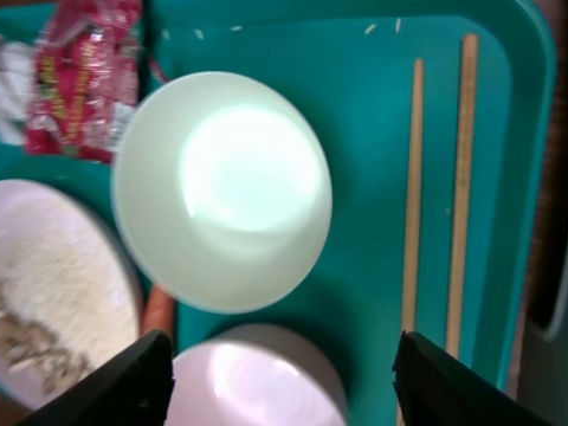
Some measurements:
Q: Tell me the distance from the camera to the white bowl located at <221, 181>.
A: About 23cm from the camera.
Q: Is the arm lined up on the teal tray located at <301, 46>, give or take 3cm?
A: Nope.
Q: Move the jaws to point at the red wrapper: how far each way?
A: Approximately 12cm left and 4cm up.
